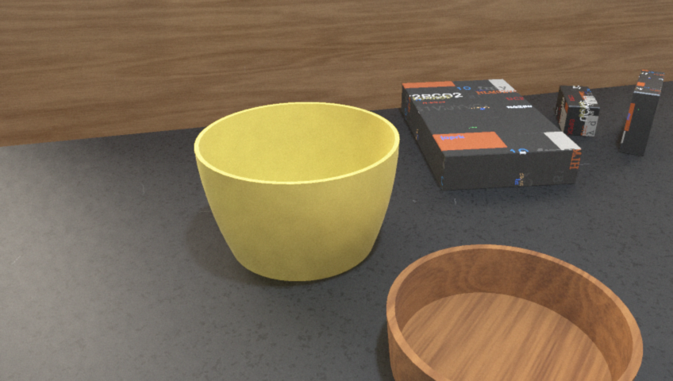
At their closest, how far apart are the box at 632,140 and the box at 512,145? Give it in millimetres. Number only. 76
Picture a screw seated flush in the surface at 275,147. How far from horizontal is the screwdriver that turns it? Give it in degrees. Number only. 9
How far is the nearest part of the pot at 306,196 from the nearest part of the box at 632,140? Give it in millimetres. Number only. 283
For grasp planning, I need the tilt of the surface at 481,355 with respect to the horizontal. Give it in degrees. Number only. 0
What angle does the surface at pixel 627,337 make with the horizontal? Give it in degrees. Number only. 86
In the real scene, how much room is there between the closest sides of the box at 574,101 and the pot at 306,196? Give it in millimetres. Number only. 275
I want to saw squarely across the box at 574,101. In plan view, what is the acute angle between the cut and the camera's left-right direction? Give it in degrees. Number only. 13
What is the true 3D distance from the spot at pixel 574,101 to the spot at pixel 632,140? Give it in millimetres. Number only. 80
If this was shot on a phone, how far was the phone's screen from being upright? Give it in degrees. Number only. 29
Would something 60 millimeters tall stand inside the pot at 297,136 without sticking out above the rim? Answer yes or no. Yes
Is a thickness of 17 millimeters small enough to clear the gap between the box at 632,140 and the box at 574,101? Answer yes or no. Yes
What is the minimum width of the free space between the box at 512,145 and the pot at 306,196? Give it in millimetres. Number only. 76
